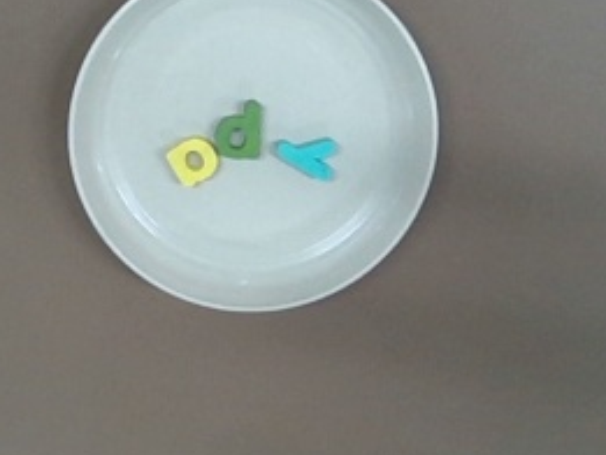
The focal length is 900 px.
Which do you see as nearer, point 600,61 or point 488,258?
point 600,61

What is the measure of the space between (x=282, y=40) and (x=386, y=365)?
0.690 ft

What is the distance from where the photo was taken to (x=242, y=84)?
49.0 cm

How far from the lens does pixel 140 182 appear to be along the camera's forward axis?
50.1 centimetres

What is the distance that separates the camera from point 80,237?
516 mm

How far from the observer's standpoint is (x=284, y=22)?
18.90 inches

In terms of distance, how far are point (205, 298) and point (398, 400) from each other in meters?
0.143

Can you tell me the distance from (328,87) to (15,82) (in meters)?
0.172

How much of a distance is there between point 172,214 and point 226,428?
145mm

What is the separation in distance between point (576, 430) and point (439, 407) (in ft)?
0.299

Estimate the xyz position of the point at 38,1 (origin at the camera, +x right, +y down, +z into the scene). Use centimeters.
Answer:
(-14.2, -12.2, 47.0)

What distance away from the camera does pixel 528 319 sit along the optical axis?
558 mm

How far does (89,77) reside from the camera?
18.23 inches

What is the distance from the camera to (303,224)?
52.0 cm

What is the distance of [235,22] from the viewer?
0.478m

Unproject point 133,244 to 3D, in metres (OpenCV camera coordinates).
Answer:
(-0.096, 0.010, 0.502)

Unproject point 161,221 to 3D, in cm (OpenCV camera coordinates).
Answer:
(-8.1, -0.4, 51.0)

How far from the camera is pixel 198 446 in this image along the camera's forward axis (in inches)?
22.33

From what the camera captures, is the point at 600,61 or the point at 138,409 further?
the point at 138,409

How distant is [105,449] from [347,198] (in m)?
0.219
